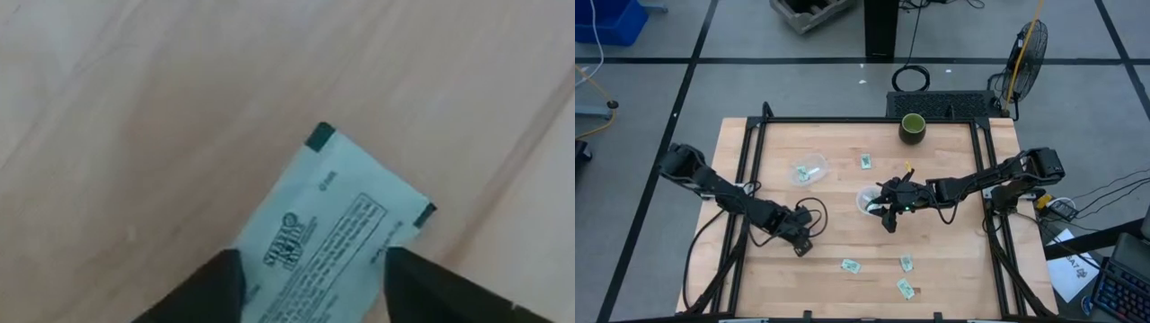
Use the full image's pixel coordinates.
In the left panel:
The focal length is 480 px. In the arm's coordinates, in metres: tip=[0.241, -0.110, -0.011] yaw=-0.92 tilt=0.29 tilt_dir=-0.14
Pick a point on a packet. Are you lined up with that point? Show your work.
Packet: at (291, 264)
Where the gripper would land: (309, 264)
Gap right in the picture: about -0.007 m
Gap up in the picture: about 0.003 m
Picture right, in the arm's axes = (cos(yaw), sin(yaw)) = (cos(-0.92), sin(-0.92)) = (0.606, -0.796)
Picture up, in the arm's axes = (-sin(yaw), cos(yaw)) = (0.796, 0.606)
Move = gap right * picture right + gap up * picture up = -0.007 * (0.606, -0.796) + 0.003 * (0.796, 0.606) = (-0.002, 0.007) m
New position = tip + move = (0.241, -0.110) + (-0.002, 0.007) = (0.239, -0.103) m
Length of the move = sqrt((-0.002)^2 + 0.007^2) = 0.007 m
Lined up (within 0.02 m)? 0.007 < 0.02, so yes
